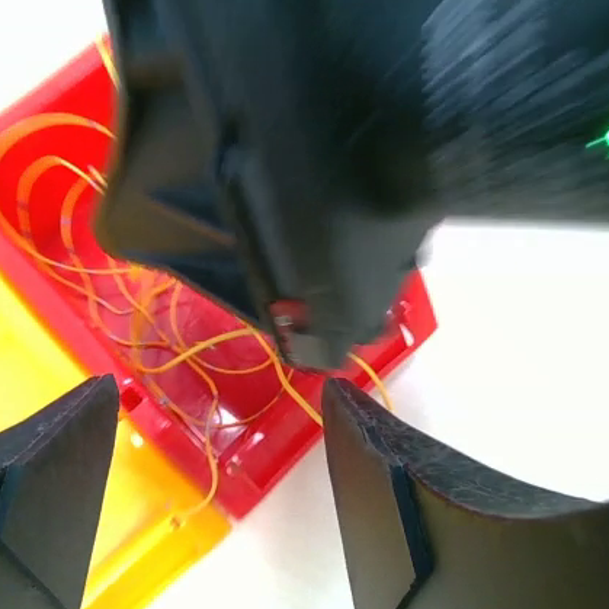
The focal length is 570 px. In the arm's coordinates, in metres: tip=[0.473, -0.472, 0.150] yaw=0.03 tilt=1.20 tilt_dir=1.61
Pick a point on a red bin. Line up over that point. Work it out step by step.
Red bin: pixel (272, 470)
Going straight down, the gripper lands at: (238, 436)
Offset right in the image ≈ 0.016 m
Offset up in the image ≈ -0.016 m
Image right, in the arm's axes = (cos(yaw), sin(yaw)) = (cos(0.03), sin(0.03)) = (1.000, 0.030)
Image up, in the arm's axes = (-sin(yaw), cos(yaw)) = (-0.030, 1.000)
Move = offset right × image right + offset up × image up = 0.016 × (1.000, 0.030) + (-0.016) × (-0.030, 1.000) = (0.016, -0.016) m
Goal = tip + move = (0.473, -0.472) + (0.016, -0.016) = (0.489, -0.488) m
Distance to move = √(0.016² + (-0.016)²) = 0.023 m
Lined up already (within 0.02 m)? 0.023 ≥ 0.02, so no
